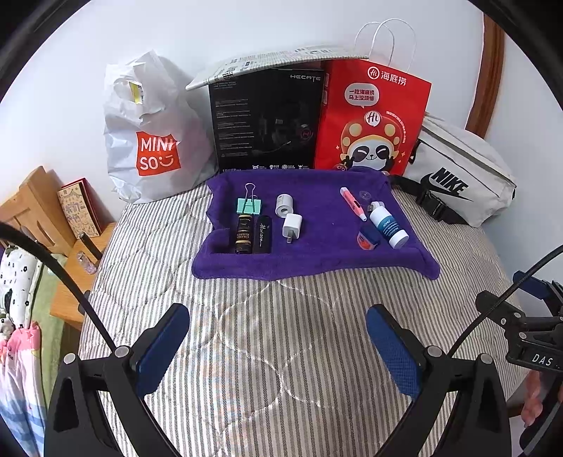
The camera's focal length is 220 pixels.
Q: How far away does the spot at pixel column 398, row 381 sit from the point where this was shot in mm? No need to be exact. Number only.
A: 68
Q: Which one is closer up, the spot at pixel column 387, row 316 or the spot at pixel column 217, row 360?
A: spot at pixel column 387, row 316
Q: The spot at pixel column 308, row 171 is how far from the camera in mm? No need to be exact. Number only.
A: 413
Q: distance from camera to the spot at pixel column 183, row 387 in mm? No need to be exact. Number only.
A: 202
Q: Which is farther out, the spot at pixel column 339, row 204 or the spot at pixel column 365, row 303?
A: spot at pixel column 339, row 204
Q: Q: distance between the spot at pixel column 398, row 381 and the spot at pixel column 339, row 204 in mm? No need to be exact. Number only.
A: 366
